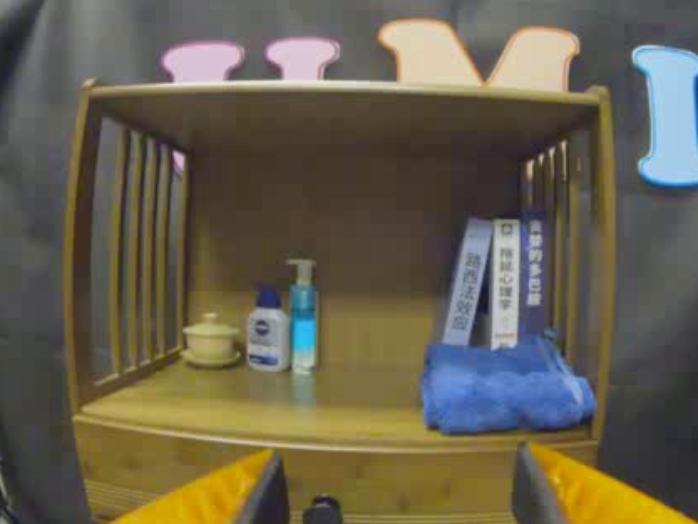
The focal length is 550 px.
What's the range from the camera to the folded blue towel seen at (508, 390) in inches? 19.9
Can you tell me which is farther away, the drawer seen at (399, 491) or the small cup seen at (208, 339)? small cup
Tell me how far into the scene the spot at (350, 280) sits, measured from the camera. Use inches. 34.2
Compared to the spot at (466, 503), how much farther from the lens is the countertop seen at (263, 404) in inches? 4.9
